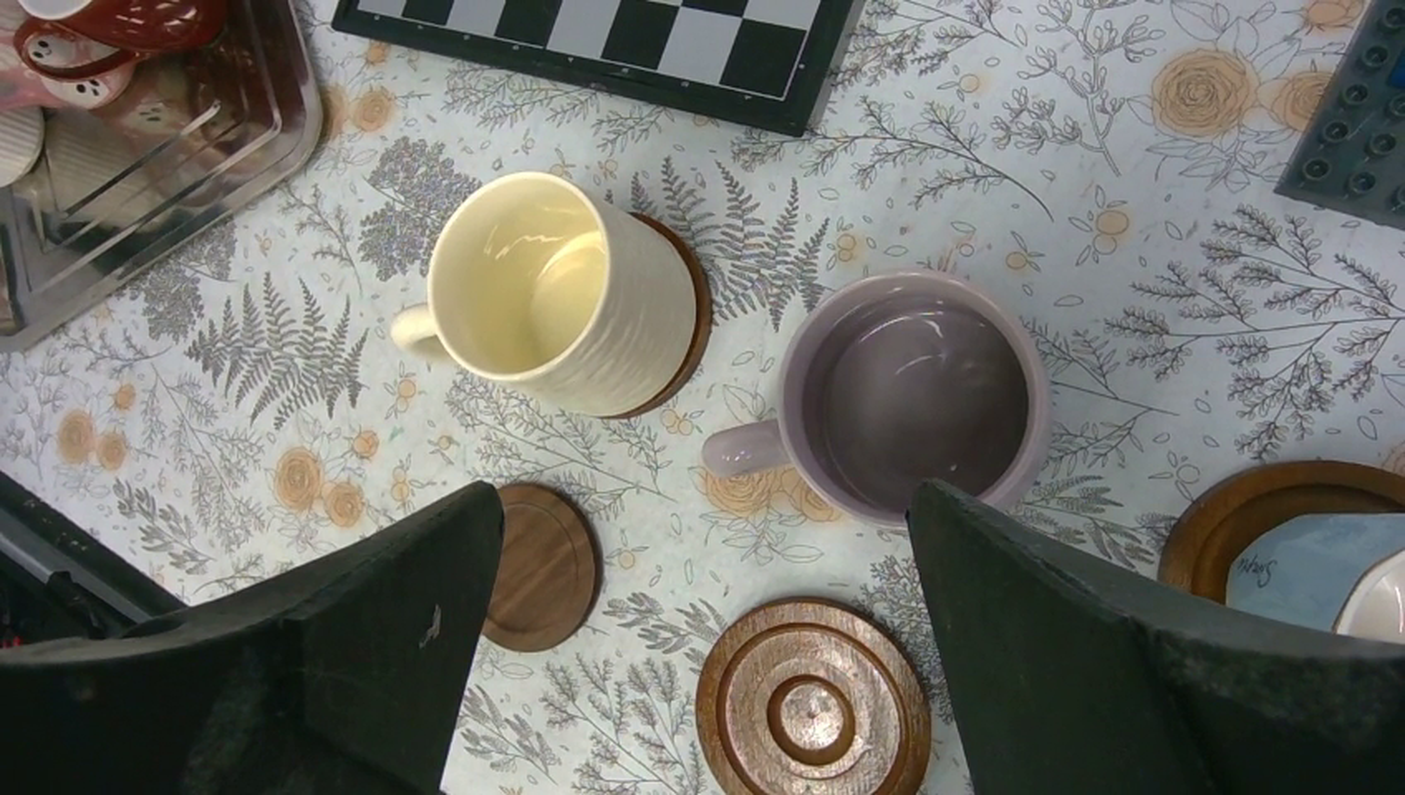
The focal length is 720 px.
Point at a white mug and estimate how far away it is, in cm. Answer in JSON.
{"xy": [559, 310], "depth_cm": 37.8}
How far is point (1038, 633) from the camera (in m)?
0.092
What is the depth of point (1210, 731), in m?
0.060
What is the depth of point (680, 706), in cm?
36.1
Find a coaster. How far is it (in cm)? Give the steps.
Position in the image: (812, 703)
Opposite edges: (696, 697), (923, 697)
Apparent size = 923 - 696 = 227 px
Physical size ≈ 10.6 cm
Depth = focal length · physical size / apparent size = 720 · 10.6 / 227 = 33.6 cm
